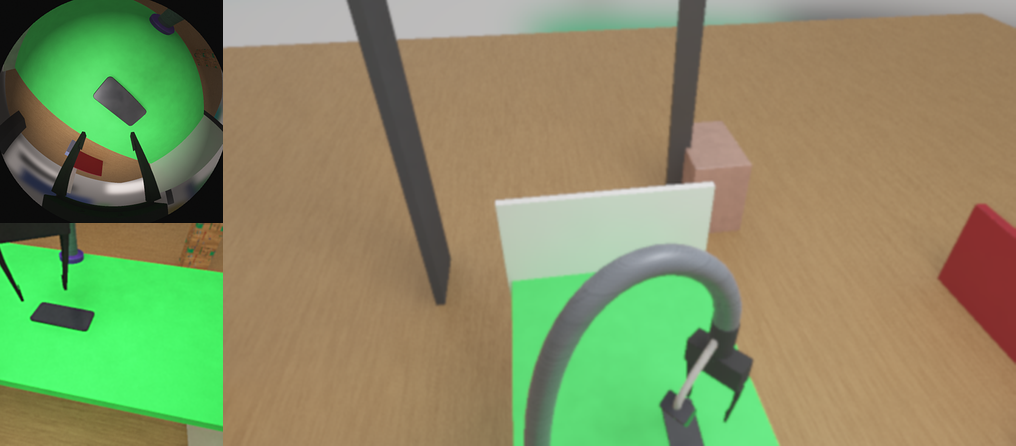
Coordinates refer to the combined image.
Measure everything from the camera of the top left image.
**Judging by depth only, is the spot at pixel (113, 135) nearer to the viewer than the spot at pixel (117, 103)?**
no

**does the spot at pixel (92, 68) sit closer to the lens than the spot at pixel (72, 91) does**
yes

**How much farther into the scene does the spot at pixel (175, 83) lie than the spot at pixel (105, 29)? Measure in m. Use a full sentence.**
Along the optical axis, the spot at pixel (175, 83) is offset behind the spot at pixel (105, 29) by 0.06 meters.

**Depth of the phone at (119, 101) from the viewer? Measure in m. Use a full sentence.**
Measured from the camera, the phone at (119, 101) is 0.19 meters away.

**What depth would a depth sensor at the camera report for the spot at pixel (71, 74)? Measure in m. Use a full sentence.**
The range from the camera to the spot at pixel (71, 74) is 0.17 meters.

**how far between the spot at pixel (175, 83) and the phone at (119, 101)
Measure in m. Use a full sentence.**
In the real scene, the spot at pixel (175, 83) and the phone at (119, 101) are separated by 0.20 meters, point to point.

